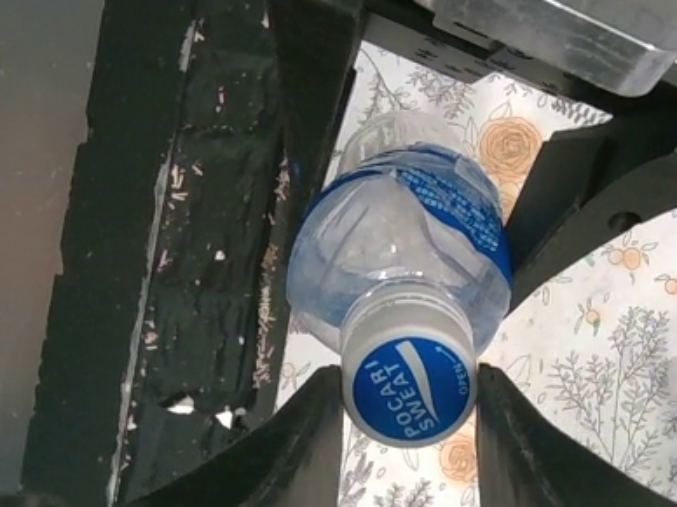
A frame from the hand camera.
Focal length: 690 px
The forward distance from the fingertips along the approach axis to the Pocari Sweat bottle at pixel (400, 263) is 42mm.
